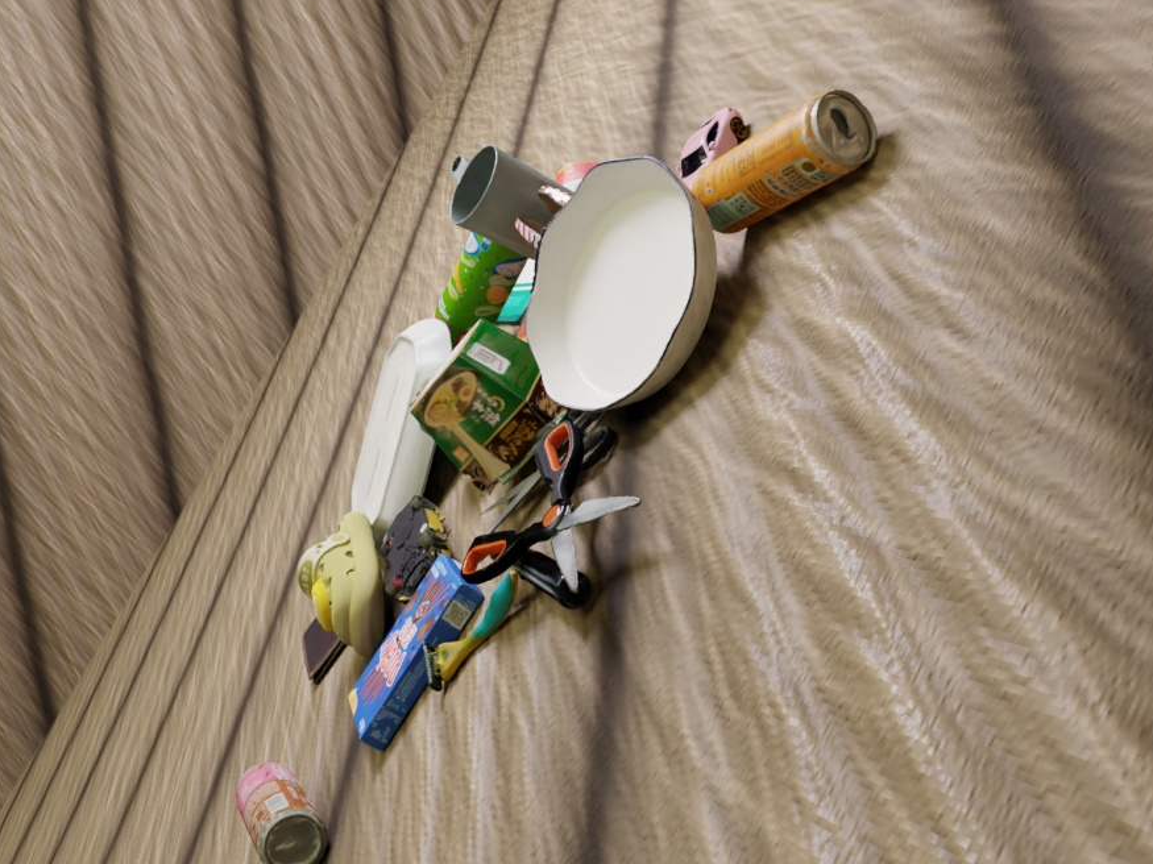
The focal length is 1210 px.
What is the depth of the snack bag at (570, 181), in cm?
121.5
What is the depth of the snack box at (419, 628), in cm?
103.4
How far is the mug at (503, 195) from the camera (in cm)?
119.7
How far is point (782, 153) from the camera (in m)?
0.85
